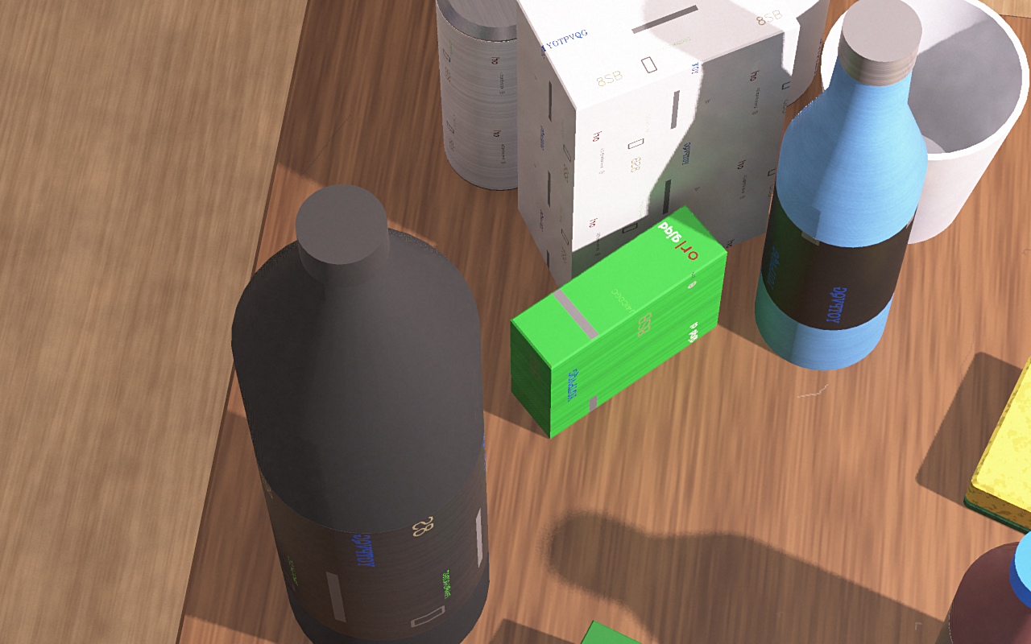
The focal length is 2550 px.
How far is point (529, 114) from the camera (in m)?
1.09
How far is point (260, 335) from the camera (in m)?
0.88
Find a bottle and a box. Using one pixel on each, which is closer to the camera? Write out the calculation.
Bottle: pixel (368, 426), depth: about 87.6 cm
Box: pixel (616, 321), depth: about 108.3 cm
Comparison: 87.6 < 108.3
Closer to the camera: bottle
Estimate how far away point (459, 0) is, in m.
1.08
